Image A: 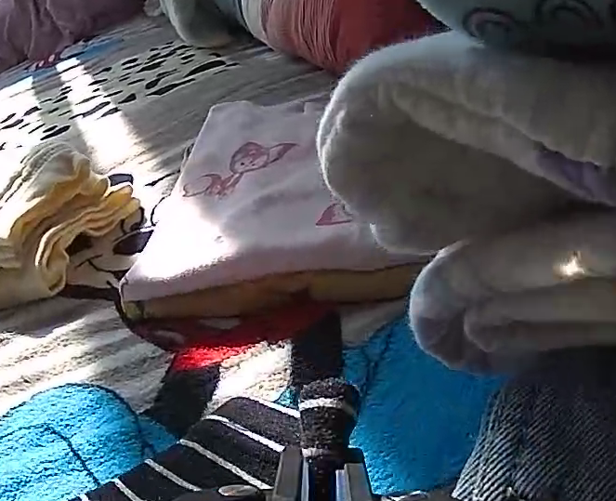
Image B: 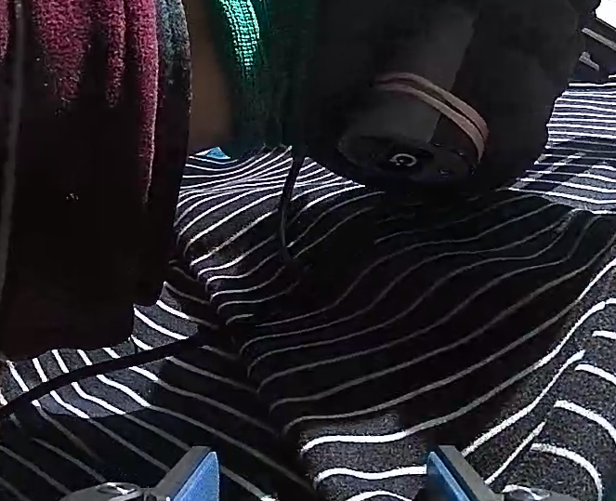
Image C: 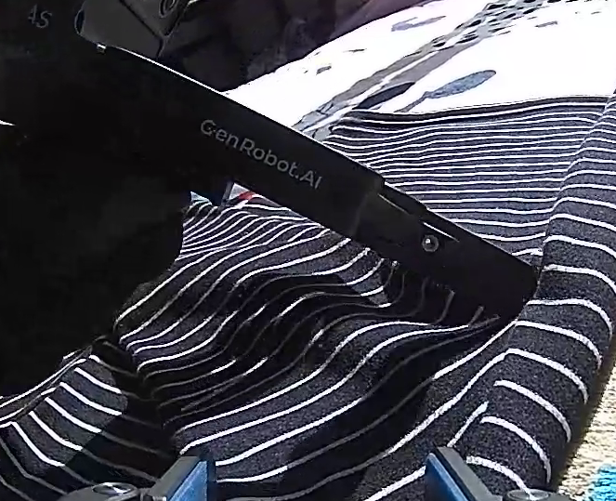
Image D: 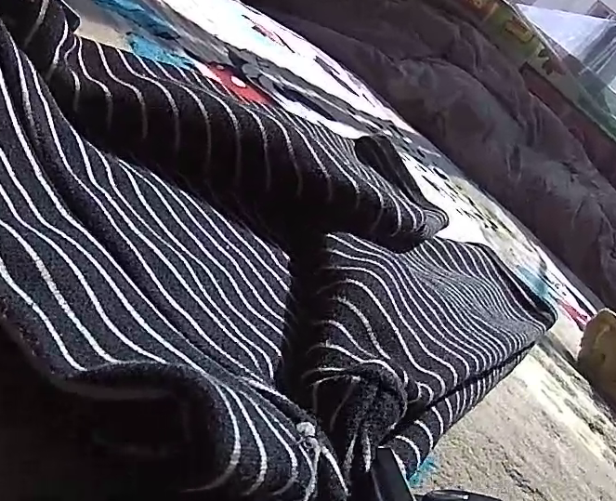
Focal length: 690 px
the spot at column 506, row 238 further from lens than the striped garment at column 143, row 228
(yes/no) yes
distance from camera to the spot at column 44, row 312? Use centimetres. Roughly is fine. 13 cm
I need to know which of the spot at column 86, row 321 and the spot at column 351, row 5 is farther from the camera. the spot at column 351, row 5
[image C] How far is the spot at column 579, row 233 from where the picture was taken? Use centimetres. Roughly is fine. 22 cm
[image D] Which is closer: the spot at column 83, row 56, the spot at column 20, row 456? the spot at column 20, row 456
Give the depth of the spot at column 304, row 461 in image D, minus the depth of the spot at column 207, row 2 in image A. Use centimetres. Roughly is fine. -63 cm
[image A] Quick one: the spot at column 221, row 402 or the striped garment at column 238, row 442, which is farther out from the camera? the spot at column 221, row 402
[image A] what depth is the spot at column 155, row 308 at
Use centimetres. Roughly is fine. 27 cm
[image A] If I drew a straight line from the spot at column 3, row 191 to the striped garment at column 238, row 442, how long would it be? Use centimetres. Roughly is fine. 24 cm
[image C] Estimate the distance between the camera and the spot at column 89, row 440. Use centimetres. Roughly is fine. 25 cm
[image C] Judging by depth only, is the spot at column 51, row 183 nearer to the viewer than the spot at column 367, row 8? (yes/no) yes
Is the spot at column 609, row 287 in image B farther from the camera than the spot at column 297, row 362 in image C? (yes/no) no
